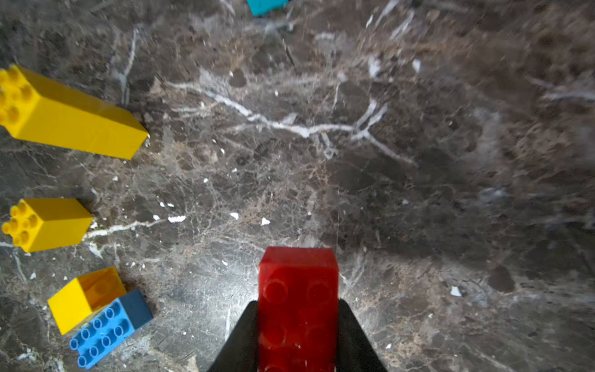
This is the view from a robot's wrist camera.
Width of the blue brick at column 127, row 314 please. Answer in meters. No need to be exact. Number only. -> 0.03
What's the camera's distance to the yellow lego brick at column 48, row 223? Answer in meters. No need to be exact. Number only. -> 0.18
